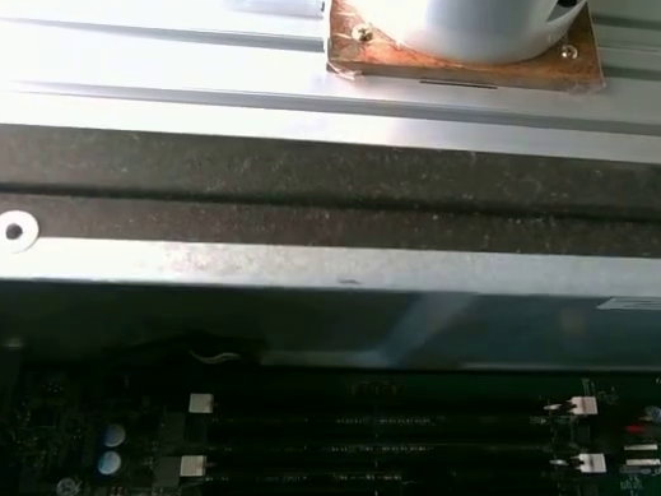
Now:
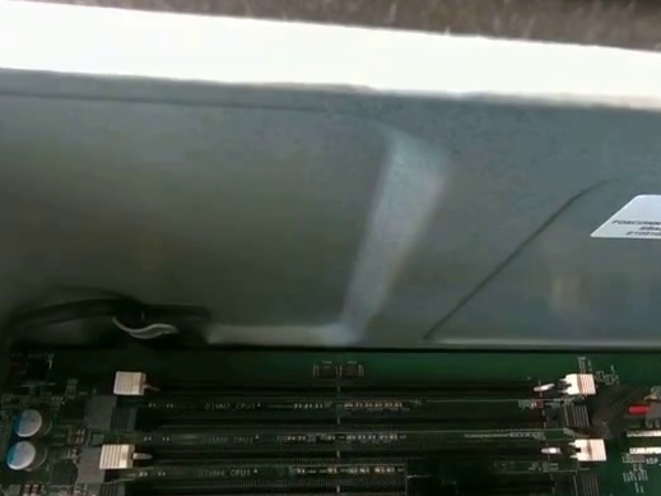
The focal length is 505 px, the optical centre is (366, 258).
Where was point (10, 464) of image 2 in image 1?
[101, 470]
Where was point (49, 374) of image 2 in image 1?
[126, 391]
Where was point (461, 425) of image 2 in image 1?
[481, 439]
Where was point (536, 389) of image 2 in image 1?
[546, 408]
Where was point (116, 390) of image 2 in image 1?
[191, 409]
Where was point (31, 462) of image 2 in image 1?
[117, 468]
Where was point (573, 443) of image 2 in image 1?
[577, 456]
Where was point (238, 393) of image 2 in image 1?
[289, 409]
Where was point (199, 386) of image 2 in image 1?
[255, 404]
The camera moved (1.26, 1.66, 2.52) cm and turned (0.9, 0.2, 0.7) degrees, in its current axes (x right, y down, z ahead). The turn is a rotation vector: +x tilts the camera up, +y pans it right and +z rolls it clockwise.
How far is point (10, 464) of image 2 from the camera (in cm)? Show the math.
In image 1: (101, 470)
Lens distortion: small
With the camera's turn undone = (101, 470) rotated by (-0.9, -0.2, -0.7) degrees = (100, 483)
Shift in x = 100 - 10 = 90 px
Pixels from centre = 100 - 366 = -266 px
Depth = (focal length · move right - pixels from centre · move ahead) / shift = (505 · 1.26 - (-266) · 2.52) / 90 = (636.3 - (-670.32)) / 90 = 1306.62 / 90 = 14.5 cm
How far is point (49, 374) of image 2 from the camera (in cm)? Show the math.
In image 1: (126, 391)
Lens distortion: small
With the camera's turn undone = (126, 391) rotated by (-0.9, -0.2, -0.7) degrees = (124, 403)
Shift in x = 124 - 49 = 75 px
Pixels from centre = 124 - 366 = -242 px
Depth = (focal length · move right - pixels from centre · move ahead) / shift = (505 · 1.26 - (-242) · 2.52) / 75 = (636.3 - (-609.84)) / 75 = 1246.14 / 75 = 16.6 cm
